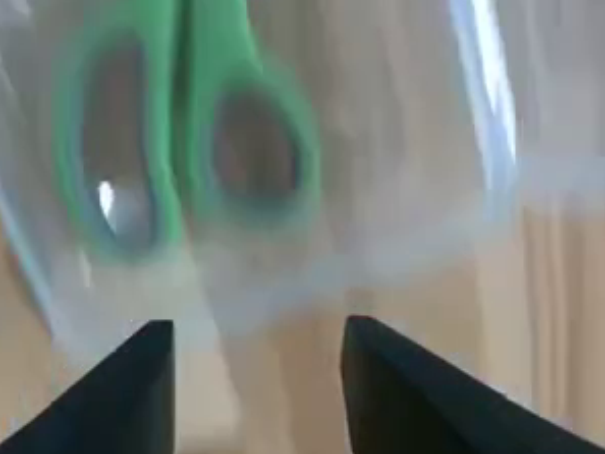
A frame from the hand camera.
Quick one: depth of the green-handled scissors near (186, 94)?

about 180 mm

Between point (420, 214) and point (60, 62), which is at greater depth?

point (420, 214)

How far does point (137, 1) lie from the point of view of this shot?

about 169 mm

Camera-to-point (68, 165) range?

about 187 mm

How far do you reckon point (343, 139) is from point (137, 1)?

about 74 mm

